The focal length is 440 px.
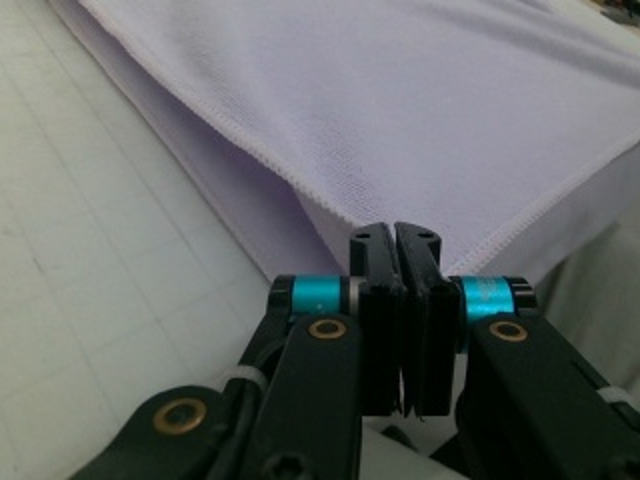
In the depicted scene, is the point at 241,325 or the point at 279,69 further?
the point at 279,69

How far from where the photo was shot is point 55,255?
0.136m

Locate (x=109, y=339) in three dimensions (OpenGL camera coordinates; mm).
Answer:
(-58, -27, -123)

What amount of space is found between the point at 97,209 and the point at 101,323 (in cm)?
4.3

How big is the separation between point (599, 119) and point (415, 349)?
0.256 meters

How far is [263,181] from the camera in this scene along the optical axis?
0.564 feet

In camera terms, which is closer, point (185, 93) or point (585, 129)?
point (185, 93)

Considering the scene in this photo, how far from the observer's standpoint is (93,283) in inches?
5.21

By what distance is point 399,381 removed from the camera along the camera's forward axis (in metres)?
0.082

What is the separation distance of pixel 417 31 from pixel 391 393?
0.870ft

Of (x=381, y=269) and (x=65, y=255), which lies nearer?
(x=381, y=269)

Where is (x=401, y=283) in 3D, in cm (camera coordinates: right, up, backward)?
(1.6, -0.8, -8.4)

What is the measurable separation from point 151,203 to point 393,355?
0.360 ft

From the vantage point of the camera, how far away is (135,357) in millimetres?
121

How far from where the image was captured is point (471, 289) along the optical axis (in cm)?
8.2

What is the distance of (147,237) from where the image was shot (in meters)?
0.146

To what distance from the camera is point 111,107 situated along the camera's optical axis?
0.599ft
